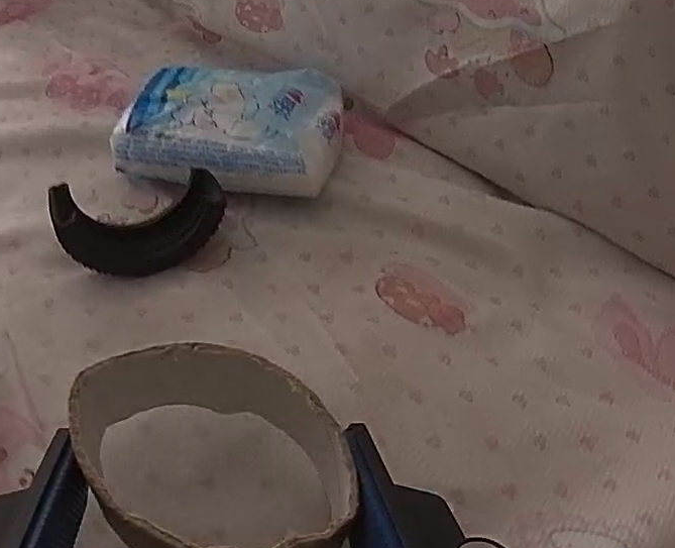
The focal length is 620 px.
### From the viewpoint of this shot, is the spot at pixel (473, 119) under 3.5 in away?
nope

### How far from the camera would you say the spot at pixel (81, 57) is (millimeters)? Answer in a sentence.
The spot at pixel (81, 57) sits 278 mm from the camera.

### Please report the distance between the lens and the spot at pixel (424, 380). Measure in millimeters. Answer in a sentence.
In this image, the depth of the spot at pixel (424, 380) is roughly 153 mm.

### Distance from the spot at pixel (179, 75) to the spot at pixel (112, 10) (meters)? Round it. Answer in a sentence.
Measured point to point, the spot at pixel (112, 10) and the spot at pixel (179, 75) are 0.14 m apart.

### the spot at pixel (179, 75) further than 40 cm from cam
nope

